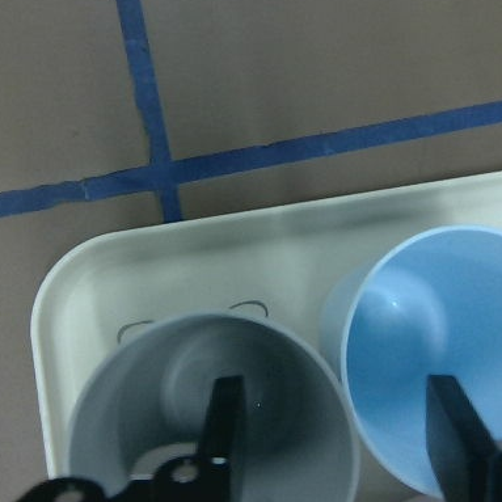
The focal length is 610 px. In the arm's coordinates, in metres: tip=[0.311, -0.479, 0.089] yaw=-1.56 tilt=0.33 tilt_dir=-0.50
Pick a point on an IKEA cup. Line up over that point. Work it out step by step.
IKEA cup: pixel (465, 302)
Where the gripper would land: (312, 392)
Error right in the image ≈ 0.063 m
Error up in the image ≈ 0.027 m
Image right, in the arm's axes = (cos(yaw), sin(yaw)) = (cos(-1.56), sin(-1.56)) = (0.011, -1.000)
Image up, in the arm's axes = (-sin(yaw), cos(yaw)) = (1.000, 0.011)
Move = error right * image right + error up * image up = 0.063 * (0.011, -1.000) + 0.027 * (1.000, 0.011) = (0.028, -0.063) m
Target = tip + move = (0.311, -0.479) + (0.028, -0.063) = (0.339, -0.542) m
Length of the move = sqrt(0.028^2 + (-0.063)^2) = 0.069 m
Lined up already (within 0.02 m)? 0.069 >= 0.02, so no
